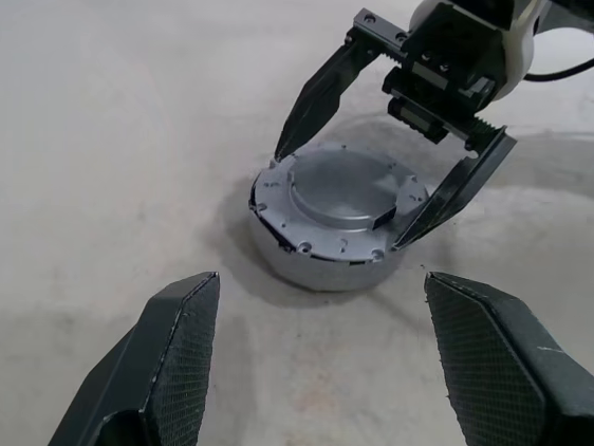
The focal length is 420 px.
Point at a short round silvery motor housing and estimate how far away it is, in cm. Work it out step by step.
Location: (331, 206)
Opposite edges: (255, 181), (394, 243)
Size in pixels = √((394 − 255)² + (243 − 181)²) = 152 px
Actual size ≈ 7.8 cm
Distance = focal length × actual size / size in pixels = 420 × 7.8 / 152 = 21.6 cm
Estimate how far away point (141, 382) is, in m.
0.06
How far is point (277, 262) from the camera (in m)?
0.20
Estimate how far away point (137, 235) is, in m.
0.23
